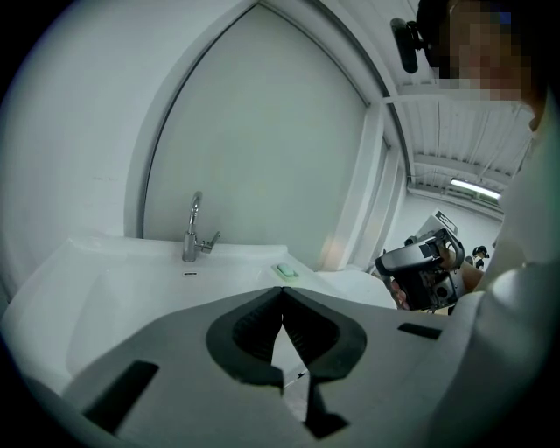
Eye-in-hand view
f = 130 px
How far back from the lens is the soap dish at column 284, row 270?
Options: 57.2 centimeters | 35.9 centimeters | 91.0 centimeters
57.2 centimeters

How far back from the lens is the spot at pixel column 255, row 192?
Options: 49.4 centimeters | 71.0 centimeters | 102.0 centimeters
71.0 centimeters

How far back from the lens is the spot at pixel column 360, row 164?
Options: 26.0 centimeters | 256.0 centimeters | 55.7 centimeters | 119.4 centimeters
119.4 centimeters

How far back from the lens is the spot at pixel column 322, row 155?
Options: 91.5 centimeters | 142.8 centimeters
91.5 centimeters

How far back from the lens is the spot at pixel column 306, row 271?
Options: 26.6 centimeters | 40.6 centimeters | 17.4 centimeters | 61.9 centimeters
61.9 centimeters

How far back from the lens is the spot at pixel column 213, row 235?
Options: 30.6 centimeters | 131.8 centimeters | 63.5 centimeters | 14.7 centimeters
63.5 centimeters

